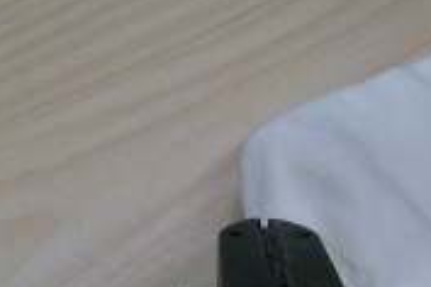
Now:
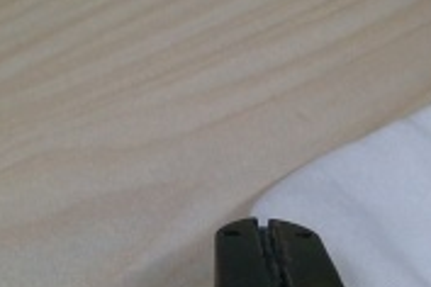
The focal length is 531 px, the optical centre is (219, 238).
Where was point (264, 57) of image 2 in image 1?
[150, 83]
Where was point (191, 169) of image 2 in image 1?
[63, 199]
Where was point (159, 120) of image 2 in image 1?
[37, 152]
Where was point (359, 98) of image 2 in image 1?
[244, 120]
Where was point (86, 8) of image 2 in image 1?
out of view
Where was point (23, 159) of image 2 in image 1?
out of view
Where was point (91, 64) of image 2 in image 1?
out of view
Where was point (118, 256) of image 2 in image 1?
out of view
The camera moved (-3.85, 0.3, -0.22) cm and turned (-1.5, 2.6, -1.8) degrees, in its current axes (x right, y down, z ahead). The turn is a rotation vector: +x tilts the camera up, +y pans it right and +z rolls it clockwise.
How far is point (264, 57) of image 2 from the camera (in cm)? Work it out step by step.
Same point in image 1: (150, 83)
Lens distortion: small
Without the rotation = (150, 83) rotated by (1.5, -2.6, 1.8) degrees = (130, 64)
Parallax in x = 130 - 264 = -134 px
Pixels from centre = 130 - 219 = -89 px
Depth = (focal length × move right - pixels from centre × move ahead) / parallax = (531 × (-3.85) - (-89) × (-0.22)) / (-134) = (-2044.35 - 19.58) / (-134) = -2063.93 / (-134) = 15.4 cm
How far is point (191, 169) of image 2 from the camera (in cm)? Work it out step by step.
Same point in image 1: (63, 199)
Lens distortion: small
Without the rotation = (63, 199) rotated by (1.5, -2.6, 1.8) degrees = (38, 179)
Parallax in x = 38 - 191 = -153 px
Pixels from centre = 38 - 219 = -181 px
Depth = (focal length × move right - pixels from centre × move ahead) / parallax = (531 × (-3.85) - (-181) × (-0.22)) / (-153) = (-2044.35 - 39.82) / (-153) = -2084.17 / (-153) = 13.6 cm
